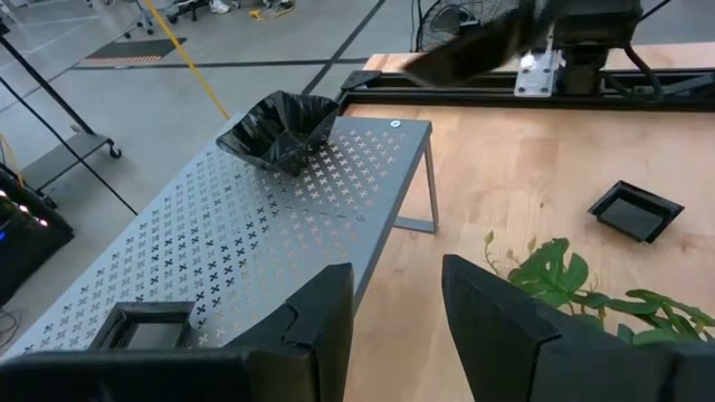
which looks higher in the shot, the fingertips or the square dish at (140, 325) The fingertips are higher in the shot.
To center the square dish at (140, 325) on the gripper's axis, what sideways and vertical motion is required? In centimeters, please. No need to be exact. Move 15 centimeters to the left and 10 centimeters down.
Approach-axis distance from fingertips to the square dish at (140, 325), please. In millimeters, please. The square dish at (140, 325) is 93 millimeters ahead.
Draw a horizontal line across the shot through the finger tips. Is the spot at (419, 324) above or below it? In the shot, the spot at (419, 324) is below the finger tips.
